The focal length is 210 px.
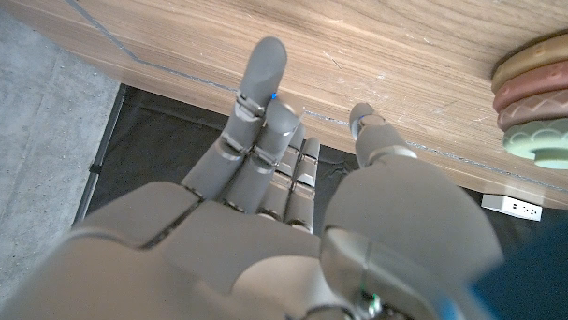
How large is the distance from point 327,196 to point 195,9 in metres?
0.578

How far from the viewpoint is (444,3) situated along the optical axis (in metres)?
0.154

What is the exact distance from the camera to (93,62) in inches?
21.09

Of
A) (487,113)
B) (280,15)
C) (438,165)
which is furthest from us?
(438,165)

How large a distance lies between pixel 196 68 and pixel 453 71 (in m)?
0.391

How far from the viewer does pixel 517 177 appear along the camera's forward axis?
468 mm

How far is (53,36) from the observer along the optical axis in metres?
0.446

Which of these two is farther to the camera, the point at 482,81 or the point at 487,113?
the point at 487,113

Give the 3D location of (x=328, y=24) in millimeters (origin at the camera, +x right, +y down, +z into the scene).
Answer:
(43, -120, 204)

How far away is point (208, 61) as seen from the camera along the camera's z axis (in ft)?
1.152

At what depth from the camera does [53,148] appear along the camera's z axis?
1.796ft

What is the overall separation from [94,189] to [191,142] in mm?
341

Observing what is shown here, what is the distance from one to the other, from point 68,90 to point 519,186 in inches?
46.50

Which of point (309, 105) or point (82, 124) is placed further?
point (82, 124)

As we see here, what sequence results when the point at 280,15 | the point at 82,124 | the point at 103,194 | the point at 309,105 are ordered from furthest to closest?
the point at 103,194 > the point at 82,124 > the point at 309,105 > the point at 280,15

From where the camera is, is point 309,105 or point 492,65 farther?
point 309,105

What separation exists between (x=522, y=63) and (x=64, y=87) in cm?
83.9

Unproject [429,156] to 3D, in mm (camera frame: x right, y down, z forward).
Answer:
(351, -7, 501)

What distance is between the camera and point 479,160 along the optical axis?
0.433 metres

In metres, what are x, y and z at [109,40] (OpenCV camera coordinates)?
(-0.315, -0.198, 0.382)

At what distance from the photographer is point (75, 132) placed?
0.594 metres

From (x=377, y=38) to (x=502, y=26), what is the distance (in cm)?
8.8

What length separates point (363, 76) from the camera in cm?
26.6
